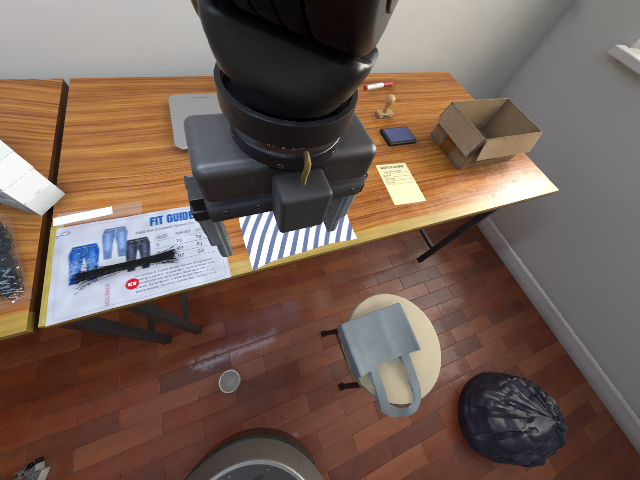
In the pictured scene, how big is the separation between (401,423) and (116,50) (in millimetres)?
1720

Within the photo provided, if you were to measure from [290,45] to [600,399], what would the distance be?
213.5 centimetres

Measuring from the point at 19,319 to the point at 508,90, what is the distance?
2.09 m

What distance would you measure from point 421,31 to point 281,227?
1206 mm

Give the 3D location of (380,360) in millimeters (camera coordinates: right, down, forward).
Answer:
(184, 367, 712)

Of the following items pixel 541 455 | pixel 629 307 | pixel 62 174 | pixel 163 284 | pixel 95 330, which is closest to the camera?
pixel 163 284

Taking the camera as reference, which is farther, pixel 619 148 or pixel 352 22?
pixel 619 148

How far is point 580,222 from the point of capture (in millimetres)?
1183

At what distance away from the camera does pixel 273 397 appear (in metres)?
1.02

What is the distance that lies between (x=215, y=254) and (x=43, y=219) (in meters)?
0.35

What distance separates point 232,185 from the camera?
0.427 feet

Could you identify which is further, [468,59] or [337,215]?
[468,59]

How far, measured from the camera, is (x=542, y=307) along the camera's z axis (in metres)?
1.42

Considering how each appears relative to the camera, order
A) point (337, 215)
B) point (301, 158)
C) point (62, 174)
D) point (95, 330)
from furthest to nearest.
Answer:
point (95, 330)
point (62, 174)
point (337, 215)
point (301, 158)

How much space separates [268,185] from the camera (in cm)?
14.1

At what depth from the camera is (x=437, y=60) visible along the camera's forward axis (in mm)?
1063

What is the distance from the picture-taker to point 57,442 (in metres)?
0.85

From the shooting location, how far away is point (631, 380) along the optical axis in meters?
1.14

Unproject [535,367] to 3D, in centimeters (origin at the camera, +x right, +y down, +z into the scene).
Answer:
(118.0, 69.8, 128.0)

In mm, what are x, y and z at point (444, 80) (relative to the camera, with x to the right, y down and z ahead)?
(549, -703, 1031)

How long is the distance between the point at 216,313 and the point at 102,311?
75.6 cm

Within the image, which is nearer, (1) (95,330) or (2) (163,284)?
(2) (163,284)

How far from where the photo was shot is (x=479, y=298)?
1.42 metres
